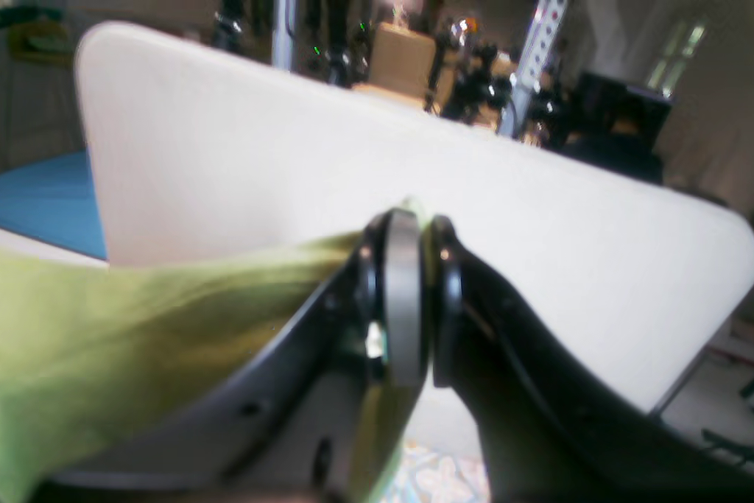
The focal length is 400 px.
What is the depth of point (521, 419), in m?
0.064
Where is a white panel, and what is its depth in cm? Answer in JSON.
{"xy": [313, 162], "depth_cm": 40.5}
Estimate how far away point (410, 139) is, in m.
0.372
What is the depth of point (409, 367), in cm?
9.8
